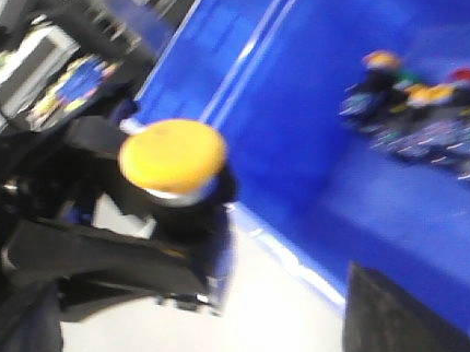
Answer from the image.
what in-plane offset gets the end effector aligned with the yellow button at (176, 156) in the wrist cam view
0.9 cm to the left, 0.8 cm up
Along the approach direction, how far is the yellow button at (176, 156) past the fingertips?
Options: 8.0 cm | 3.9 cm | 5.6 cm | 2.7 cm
8.0 cm
